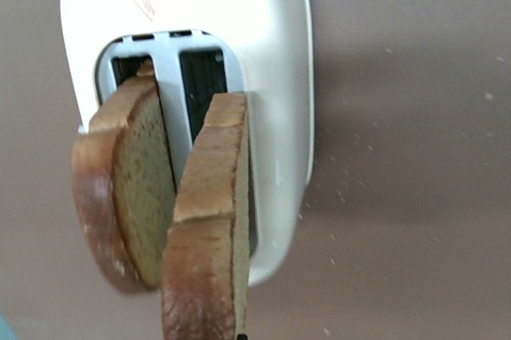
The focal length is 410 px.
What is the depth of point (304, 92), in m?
0.295
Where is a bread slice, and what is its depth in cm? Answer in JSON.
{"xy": [123, 179], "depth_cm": 18.9}
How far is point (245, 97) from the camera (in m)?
0.206
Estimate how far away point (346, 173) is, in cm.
39.8
